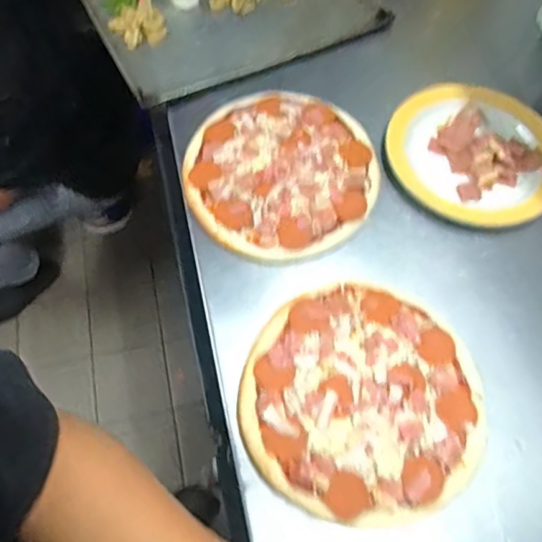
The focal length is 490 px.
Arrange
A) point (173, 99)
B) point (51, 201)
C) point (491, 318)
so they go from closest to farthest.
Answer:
point (491, 318), point (173, 99), point (51, 201)

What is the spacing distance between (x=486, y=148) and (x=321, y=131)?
23.8 centimetres

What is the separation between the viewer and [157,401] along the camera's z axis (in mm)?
1488

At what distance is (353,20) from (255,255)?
48.2 cm

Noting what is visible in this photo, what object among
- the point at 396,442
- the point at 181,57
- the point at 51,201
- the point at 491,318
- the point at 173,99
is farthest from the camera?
the point at 51,201

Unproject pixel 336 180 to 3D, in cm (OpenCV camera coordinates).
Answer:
(8.8, -12.1, 66.0)

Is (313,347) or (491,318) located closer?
(313,347)

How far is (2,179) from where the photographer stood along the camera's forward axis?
41.38 inches

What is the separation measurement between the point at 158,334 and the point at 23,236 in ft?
1.634

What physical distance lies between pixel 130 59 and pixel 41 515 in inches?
27.75

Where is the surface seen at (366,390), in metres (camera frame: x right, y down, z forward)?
(0.103, 0.129, 0.530)

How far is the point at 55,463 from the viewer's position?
310 millimetres

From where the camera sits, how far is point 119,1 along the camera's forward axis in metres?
0.822

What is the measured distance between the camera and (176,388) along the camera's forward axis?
1487 millimetres

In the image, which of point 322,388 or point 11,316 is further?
point 11,316

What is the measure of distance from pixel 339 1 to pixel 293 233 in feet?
1.578

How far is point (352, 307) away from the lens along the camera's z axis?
0.574 meters

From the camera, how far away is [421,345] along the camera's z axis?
55.8 centimetres

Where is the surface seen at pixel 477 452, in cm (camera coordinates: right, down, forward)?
(21.6, 19.0, 51.6)

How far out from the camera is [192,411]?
145.8 cm

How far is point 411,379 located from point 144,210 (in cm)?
128.7

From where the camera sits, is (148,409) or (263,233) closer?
(263,233)

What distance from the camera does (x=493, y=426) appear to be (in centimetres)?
57.0
